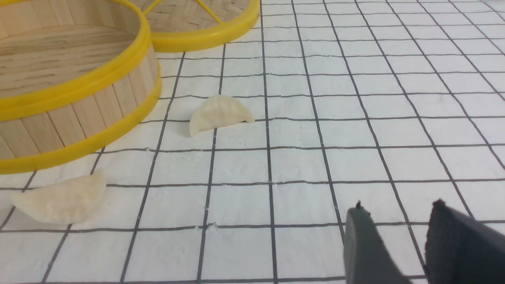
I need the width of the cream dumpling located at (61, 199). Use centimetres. Looks like 3.0 cm.
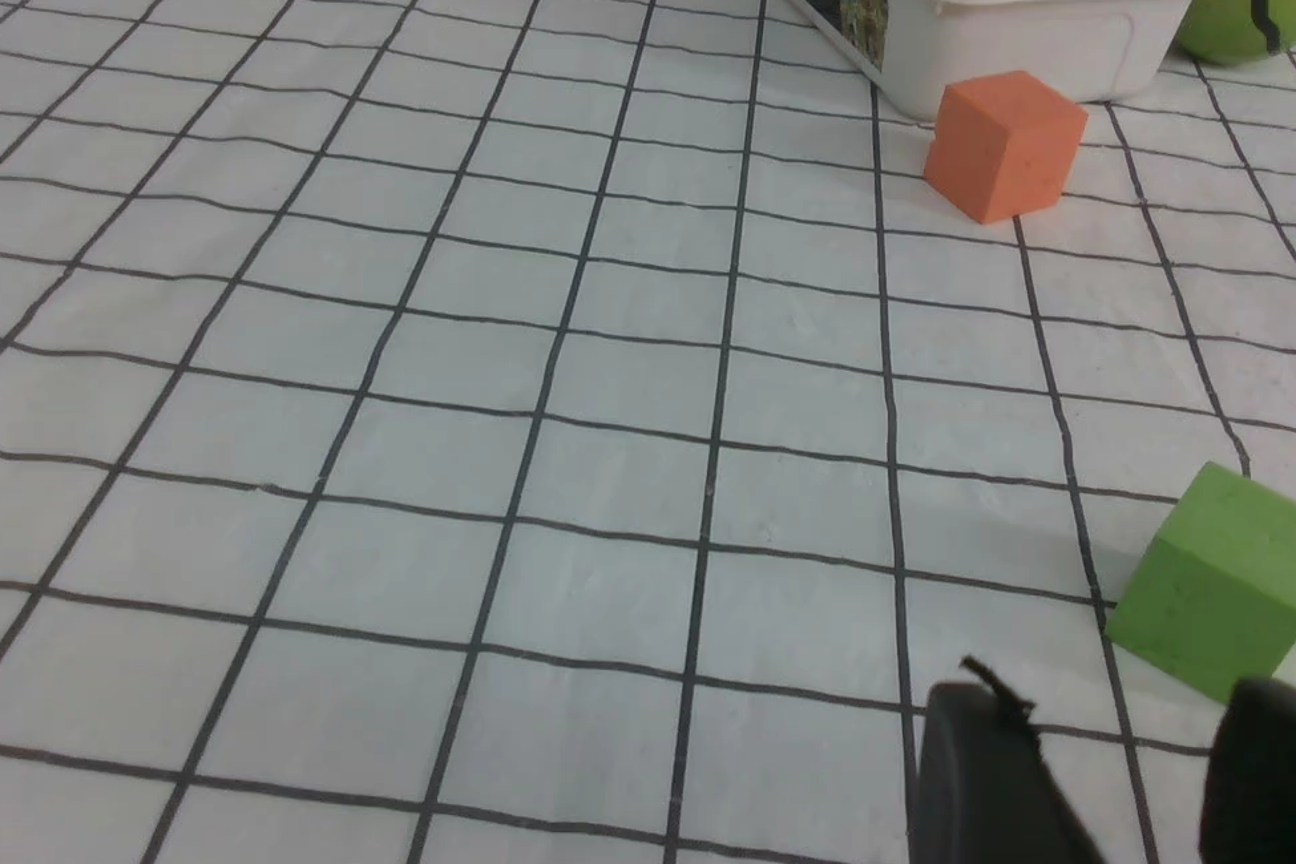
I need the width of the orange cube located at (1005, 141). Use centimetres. Looks like 4.8 cm.
